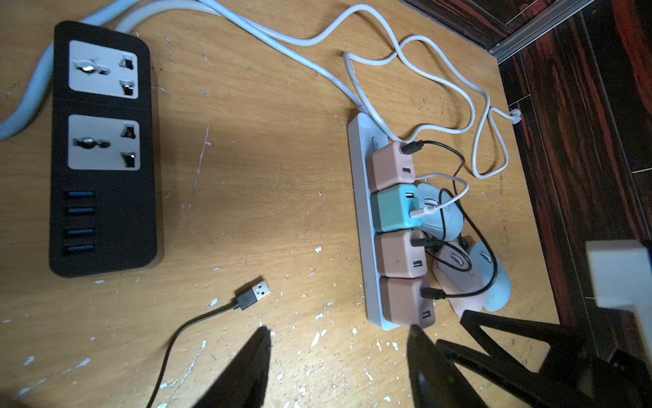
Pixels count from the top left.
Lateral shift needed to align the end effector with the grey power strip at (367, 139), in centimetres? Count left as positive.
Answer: -3.9
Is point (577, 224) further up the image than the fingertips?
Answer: Yes
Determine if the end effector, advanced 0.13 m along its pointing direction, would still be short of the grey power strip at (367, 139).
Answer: Yes
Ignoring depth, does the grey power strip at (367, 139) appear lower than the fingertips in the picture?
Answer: No
